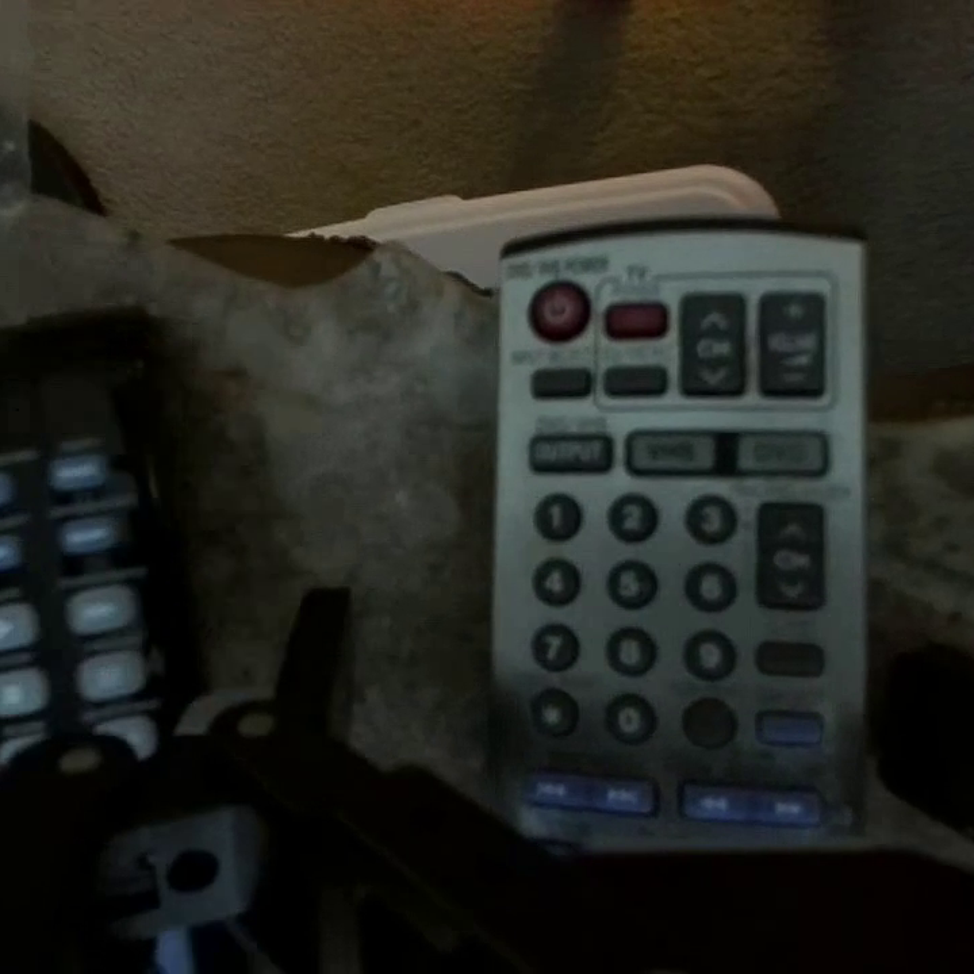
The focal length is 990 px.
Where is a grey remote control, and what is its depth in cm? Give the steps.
Location: (679, 610)
Endpoints: (495, 535), (865, 535)
Span in pixels = 865 - 495 = 370 px
True span ~ 4.9 cm
Depth = focal length * true span / span in pixels = 990 * 4.9 / 370 = 13.1 cm
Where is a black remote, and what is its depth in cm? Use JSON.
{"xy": [25, 570], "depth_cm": 14.7}
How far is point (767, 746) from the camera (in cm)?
13.1
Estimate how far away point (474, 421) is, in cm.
15.6
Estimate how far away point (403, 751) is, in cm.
15.8
